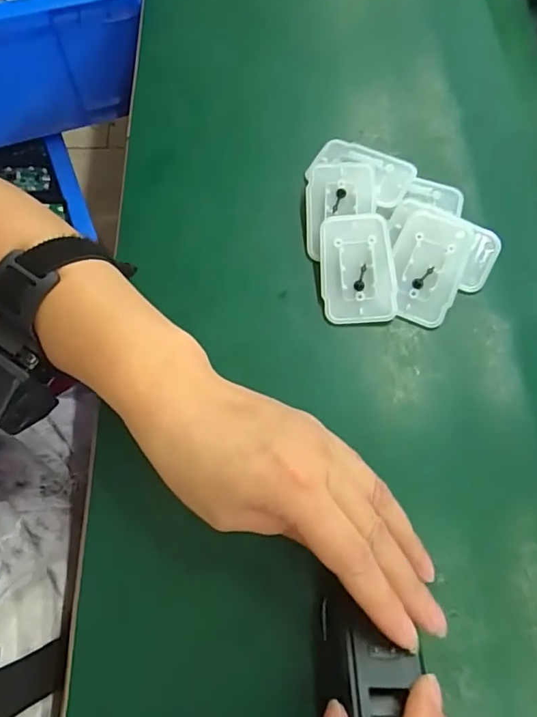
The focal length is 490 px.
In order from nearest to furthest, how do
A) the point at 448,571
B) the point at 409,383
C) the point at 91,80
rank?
the point at 448,571 → the point at 409,383 → the point at 91,80

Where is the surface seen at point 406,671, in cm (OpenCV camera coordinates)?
(5.7, 12.8, 22.0)

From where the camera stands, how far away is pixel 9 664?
0.268m

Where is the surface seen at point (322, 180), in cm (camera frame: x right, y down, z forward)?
(3.6, -12.0, 32.0)

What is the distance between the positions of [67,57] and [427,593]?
1.636 ft

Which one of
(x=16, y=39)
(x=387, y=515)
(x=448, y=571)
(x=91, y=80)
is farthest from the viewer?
(x=91, y=80)

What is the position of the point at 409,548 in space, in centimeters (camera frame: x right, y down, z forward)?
(6.5, 8.7, 24.0)

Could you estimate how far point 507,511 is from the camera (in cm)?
27.3

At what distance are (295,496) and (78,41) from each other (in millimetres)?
439

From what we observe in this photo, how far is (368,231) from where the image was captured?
0.304m

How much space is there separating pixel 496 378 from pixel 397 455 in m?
0.074

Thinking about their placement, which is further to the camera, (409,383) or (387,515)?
(409,383)

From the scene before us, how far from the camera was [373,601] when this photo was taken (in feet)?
0.694

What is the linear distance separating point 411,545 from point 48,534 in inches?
8.75

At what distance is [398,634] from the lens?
215mm

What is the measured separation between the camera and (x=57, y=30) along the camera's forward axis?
399 mm

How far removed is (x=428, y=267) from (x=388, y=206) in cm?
5.0

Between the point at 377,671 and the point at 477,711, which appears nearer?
the point at 377,671

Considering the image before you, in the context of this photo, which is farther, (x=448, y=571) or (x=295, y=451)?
(x=448, y=571)

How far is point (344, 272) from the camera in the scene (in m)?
0.300

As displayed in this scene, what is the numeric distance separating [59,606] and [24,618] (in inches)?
0.90

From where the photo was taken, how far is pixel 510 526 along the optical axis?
270 millimetres

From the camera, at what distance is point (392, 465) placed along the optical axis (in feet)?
0.936
